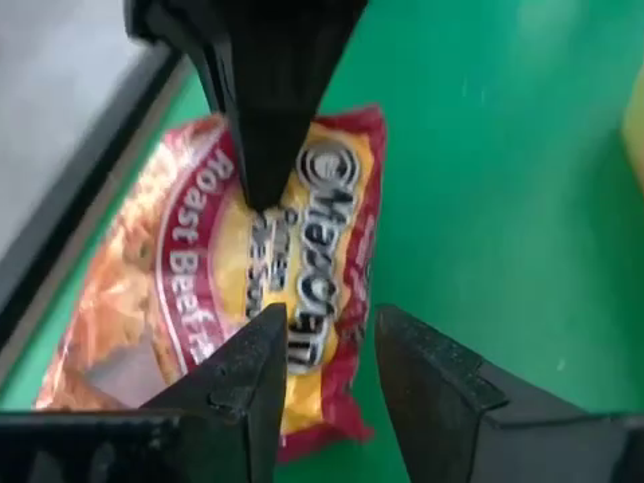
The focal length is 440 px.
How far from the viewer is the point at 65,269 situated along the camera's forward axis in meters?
0.224

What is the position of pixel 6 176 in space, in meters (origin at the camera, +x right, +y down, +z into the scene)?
(-1.216, -0.251, 1.579)

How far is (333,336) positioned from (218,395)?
0.077 meters

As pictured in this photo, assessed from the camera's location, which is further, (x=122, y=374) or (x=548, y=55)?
(x=548, y=55)

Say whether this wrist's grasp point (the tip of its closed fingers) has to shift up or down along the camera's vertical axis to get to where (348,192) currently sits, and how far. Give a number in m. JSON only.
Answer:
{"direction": "up", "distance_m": 0.036}

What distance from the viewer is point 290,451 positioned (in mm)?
136

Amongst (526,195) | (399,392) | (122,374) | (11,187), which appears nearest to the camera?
(399,392)

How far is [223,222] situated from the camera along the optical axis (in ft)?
0.464

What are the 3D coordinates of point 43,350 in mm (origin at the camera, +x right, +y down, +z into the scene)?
(-135, 53, 200)

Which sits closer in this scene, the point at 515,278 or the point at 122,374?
the point at 122,374

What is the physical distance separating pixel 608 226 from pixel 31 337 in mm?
274

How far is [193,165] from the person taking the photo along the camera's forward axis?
0.466 ft

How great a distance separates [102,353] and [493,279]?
15.4 cm

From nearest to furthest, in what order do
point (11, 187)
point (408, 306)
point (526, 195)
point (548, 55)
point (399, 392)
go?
point (399, 392) < point (408, 306) < point (526, 195) < point (548, 55) < point (11, 187)

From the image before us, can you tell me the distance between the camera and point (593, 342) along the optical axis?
6.74 inches

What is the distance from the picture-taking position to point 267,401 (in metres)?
0.073

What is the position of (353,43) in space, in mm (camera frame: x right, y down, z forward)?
(20, -131, 290)

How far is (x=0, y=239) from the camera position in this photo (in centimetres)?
141.9

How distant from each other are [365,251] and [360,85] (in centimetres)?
15.9

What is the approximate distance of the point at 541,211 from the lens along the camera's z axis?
0.670ft

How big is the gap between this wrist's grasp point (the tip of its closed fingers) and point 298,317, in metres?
0.025

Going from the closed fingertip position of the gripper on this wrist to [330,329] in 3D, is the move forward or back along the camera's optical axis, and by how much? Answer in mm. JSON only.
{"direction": "forward", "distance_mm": 25}

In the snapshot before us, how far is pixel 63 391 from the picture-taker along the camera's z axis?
0.127 m

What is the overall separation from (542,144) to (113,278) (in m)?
0.207

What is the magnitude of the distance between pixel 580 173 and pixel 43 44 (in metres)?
2.533

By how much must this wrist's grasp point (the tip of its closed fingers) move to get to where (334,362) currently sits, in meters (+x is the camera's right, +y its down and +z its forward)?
(0.001, 0.018, 0.025)

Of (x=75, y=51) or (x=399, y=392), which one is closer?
(x=399, y=392)
